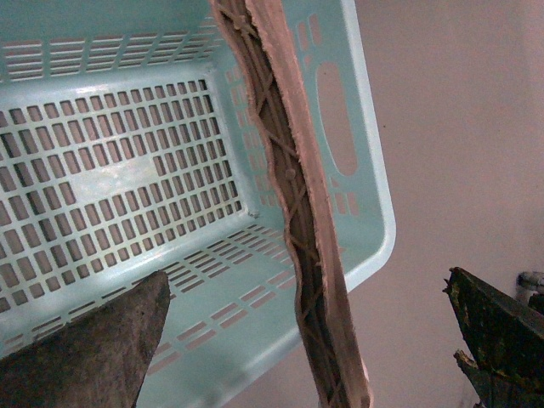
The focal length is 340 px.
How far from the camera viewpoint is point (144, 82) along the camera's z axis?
0.365 metres

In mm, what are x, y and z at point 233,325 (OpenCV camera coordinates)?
(-29, 91, 263)

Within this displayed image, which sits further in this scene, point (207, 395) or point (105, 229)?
point (105, 229)

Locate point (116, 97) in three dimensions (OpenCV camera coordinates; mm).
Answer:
(-161, -115, 350)

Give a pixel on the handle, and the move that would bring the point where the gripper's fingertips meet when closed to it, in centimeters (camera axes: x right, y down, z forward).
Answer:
(297,213), offset (-0.2, -1.7, 0.1)

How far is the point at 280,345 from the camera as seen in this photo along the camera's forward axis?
0.781ft

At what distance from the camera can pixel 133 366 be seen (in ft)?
0.262

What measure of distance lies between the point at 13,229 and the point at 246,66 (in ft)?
1.035

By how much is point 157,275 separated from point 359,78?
0.882 ft

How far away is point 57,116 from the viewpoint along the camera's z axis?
32.5 cm

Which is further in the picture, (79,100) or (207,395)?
(79,100)

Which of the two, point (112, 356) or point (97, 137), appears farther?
point (97, 137)

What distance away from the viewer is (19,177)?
0.308 m

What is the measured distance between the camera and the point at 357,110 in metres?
0.305

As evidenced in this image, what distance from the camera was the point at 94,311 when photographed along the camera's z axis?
0.240ft

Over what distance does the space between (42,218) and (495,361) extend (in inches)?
14.18

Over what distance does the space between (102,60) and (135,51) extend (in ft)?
0.101

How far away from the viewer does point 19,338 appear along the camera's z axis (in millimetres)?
295
